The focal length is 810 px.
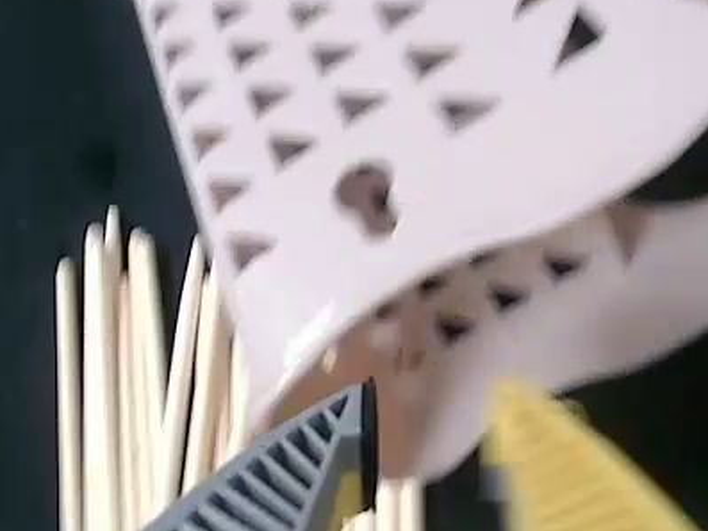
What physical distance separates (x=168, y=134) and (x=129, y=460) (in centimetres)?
11.4

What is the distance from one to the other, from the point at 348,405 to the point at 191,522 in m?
0.031

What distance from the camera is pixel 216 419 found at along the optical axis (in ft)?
0.757

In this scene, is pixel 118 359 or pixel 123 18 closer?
pixel 118 359

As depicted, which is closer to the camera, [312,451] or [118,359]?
[312,451]

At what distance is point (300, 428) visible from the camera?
11.7 centimetres

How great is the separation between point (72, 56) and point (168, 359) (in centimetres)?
15.0

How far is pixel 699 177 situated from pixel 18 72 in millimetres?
274

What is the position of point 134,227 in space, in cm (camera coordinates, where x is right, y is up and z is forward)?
(-7.3, 1.3, 27.8)

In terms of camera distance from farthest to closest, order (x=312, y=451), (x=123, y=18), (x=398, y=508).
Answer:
(x=123, y=18) > (x=398, y=508) > (x=312, y=451)

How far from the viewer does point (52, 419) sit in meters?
0.261

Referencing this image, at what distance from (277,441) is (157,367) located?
0.463ft

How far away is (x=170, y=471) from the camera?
229 mm

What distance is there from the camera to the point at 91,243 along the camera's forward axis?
0.924 feet

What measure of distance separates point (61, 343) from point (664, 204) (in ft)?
0.628

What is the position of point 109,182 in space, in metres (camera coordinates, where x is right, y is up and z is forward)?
(-0.086, 0.029, 0.293)

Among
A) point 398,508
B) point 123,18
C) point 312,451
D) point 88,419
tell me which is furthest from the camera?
point 123,18

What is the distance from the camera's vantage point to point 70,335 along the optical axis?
0.270 meters

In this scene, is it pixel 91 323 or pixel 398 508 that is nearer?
pixel 398 508

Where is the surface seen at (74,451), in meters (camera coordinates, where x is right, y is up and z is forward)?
(-0.084, -0.056, 0.250)

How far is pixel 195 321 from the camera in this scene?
0.813 feet

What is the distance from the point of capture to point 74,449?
25.1cm

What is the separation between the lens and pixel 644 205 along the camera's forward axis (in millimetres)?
197
